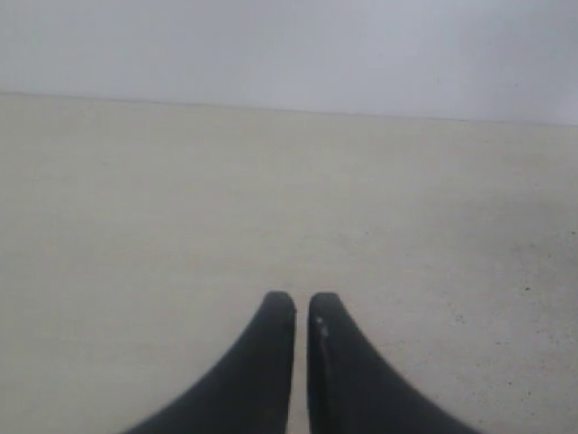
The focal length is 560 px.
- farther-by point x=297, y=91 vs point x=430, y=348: 0.283 m
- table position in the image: x=178, y=217
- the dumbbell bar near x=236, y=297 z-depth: No dumbbell bar in view
